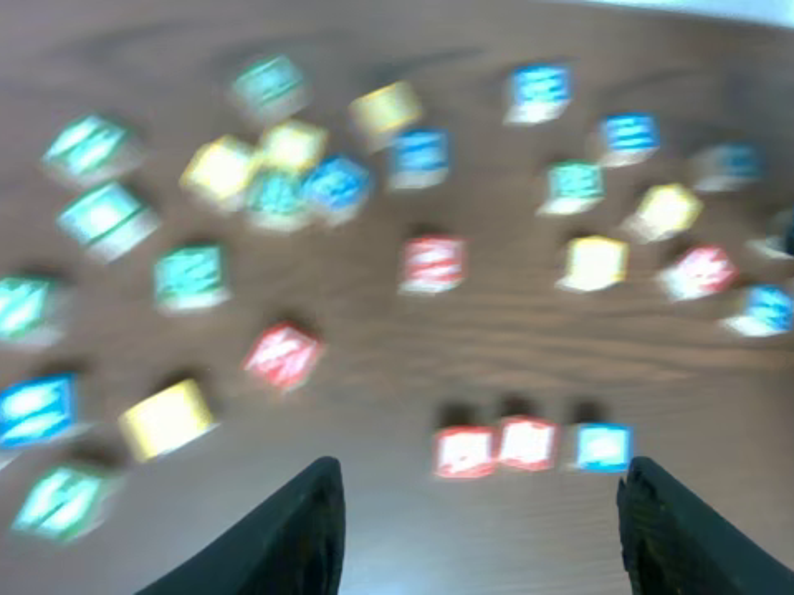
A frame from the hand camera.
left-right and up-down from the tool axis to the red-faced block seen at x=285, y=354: left 12 cm; down 10 cm
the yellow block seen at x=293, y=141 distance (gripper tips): 32 cm
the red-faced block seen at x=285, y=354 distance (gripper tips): 26 cm
